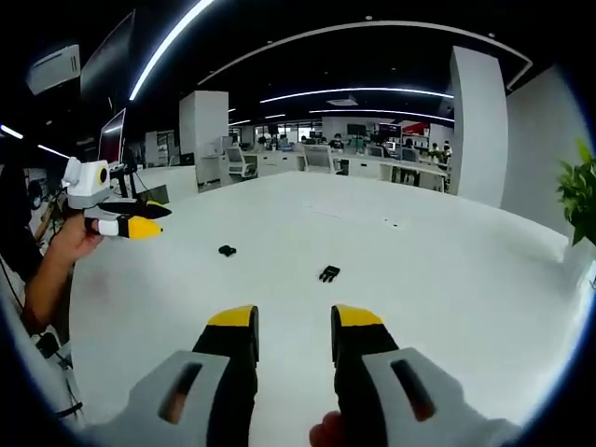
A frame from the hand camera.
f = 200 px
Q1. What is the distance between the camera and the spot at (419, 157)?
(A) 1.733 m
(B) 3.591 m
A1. B

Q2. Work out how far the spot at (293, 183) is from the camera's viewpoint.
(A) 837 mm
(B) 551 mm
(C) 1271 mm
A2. A

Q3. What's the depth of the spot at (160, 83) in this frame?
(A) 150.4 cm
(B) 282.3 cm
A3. B

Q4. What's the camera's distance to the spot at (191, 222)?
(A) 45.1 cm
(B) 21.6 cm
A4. A

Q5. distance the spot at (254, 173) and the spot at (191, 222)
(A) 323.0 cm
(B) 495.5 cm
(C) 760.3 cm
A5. A

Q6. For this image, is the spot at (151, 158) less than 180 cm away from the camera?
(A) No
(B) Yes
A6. A

